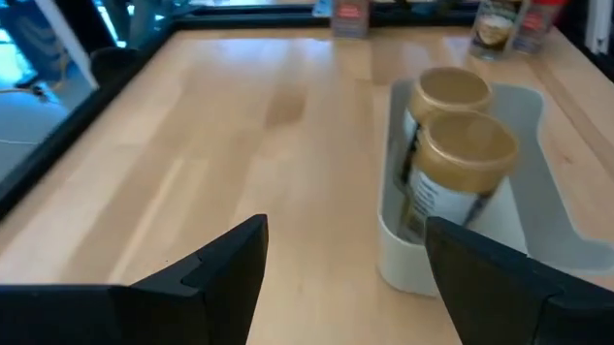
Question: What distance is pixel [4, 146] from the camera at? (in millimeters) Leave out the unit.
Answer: 1943

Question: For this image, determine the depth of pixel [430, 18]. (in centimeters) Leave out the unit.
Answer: 57.3

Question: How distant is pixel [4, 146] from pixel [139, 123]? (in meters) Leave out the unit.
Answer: 2.232

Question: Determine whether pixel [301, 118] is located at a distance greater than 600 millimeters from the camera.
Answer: No

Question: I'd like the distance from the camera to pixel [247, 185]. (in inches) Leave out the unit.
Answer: 13.4

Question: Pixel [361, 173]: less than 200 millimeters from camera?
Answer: No

